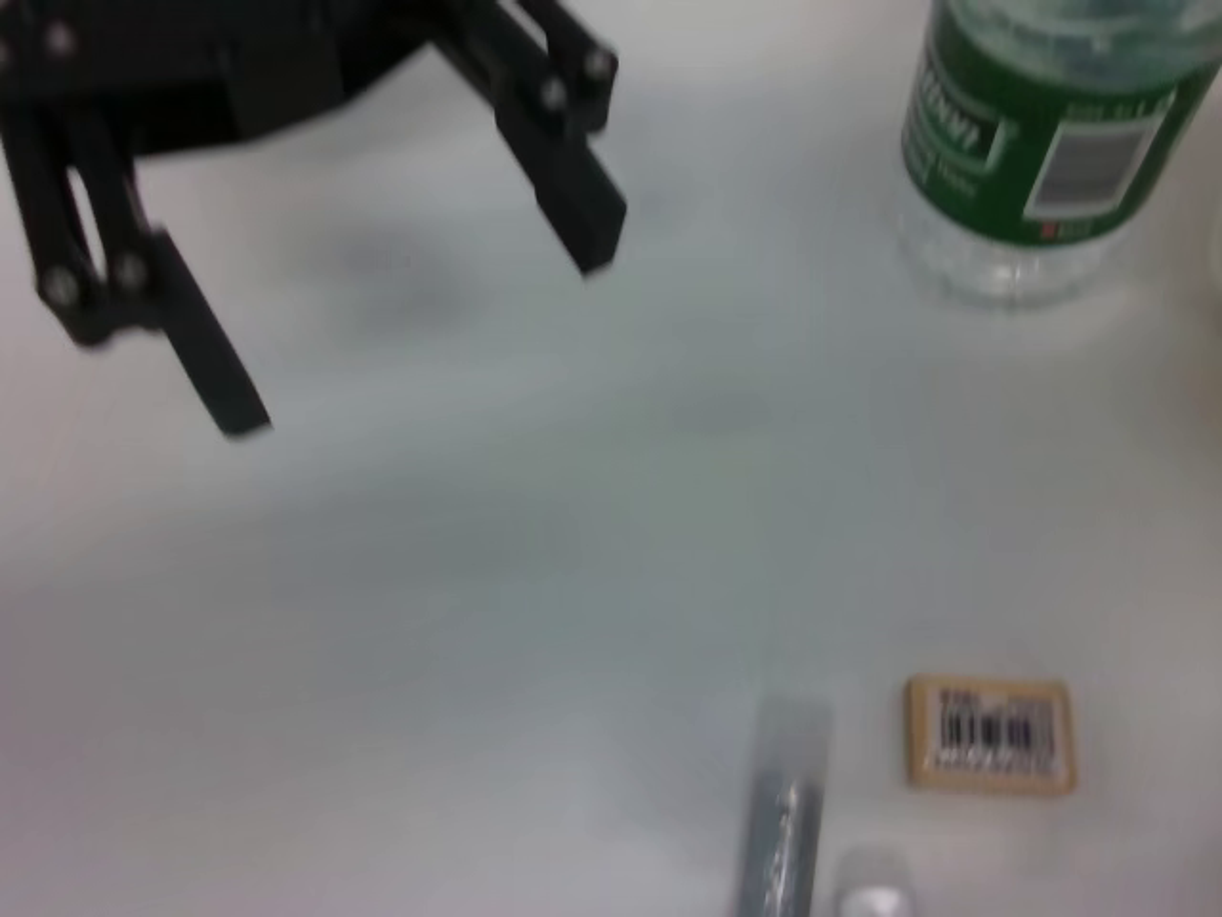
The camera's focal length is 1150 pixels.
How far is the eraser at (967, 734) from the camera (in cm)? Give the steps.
True size ~ 3.2 cm
Opposite edges: (906, 732), (1075, 739)
Size in pixels = sqrt((1075 - 906)**2 + (739 - 732)**2) = 169 px
Depth = focal length * true size / size in pixels = 1150 * 3.2 / 169 = 21.8 cm
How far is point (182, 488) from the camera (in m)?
0.273
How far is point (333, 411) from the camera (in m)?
0.281
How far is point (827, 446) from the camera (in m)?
0.268
